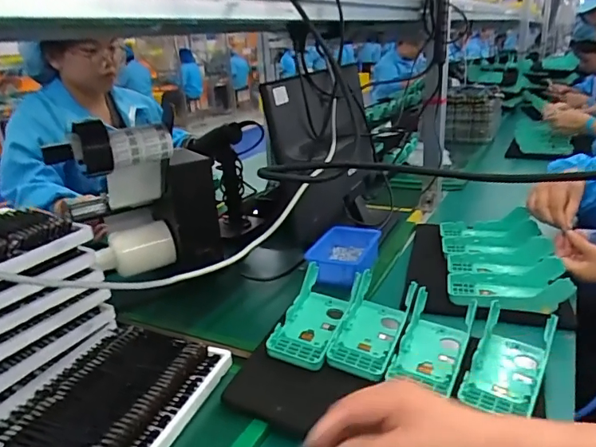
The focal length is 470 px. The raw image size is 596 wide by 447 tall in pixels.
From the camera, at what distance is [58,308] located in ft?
2.019

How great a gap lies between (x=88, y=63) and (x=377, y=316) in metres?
0.940

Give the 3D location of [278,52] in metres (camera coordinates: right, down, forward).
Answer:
(-0.055, -0.474, 1.295)

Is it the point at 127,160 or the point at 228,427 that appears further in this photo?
the point at 127,160

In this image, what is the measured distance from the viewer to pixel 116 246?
77.6 centimetres

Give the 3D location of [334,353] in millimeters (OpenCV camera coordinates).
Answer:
(46, 161, 581)

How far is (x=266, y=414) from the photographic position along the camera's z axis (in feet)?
1.680

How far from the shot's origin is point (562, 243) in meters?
0.789

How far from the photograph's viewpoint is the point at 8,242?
577 mm

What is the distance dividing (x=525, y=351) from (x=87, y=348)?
0.579 m

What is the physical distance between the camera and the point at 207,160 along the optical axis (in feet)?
2.491

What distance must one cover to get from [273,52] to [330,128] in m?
0.582

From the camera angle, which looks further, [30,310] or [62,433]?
[30,310]

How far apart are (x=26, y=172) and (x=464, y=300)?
967 mm

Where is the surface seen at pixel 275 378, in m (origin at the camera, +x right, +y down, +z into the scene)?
(-0.027, 0.189, 0.571)

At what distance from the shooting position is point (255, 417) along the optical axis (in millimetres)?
516

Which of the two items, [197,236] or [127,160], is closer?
[127,160]

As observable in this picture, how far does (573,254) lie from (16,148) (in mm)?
1145

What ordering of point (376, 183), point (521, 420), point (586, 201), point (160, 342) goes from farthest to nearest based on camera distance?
point (376, 183)
point (586, 201)
point (160, 342)
point (521, 420)

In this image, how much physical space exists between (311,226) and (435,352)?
0.341 m

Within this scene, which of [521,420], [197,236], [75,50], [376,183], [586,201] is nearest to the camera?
[521,420]

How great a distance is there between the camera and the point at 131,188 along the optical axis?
29.76 inches

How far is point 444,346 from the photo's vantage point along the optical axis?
620 millimetres
